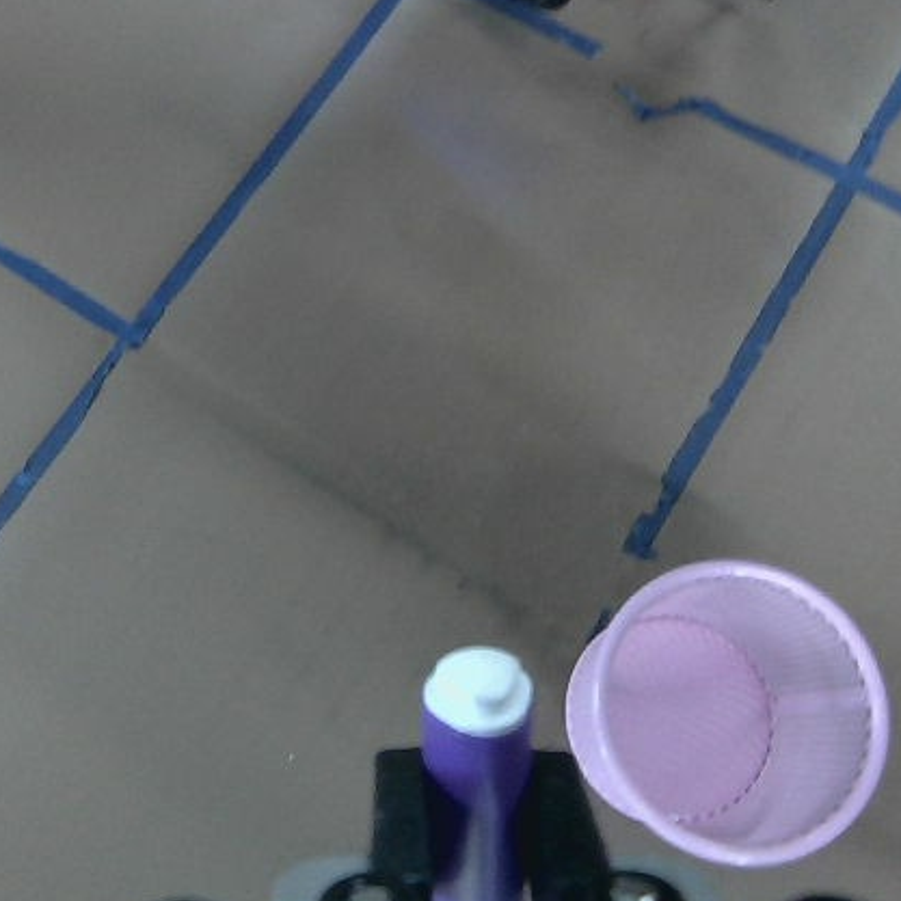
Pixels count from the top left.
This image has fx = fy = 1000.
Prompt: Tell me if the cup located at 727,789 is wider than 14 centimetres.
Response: No.

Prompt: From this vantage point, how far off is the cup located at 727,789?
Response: Approx. 383 millimetres.

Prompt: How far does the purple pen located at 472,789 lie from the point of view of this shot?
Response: Approx. 144 millimetres.

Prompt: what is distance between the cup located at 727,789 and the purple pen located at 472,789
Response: Approx. 277 millimetres.

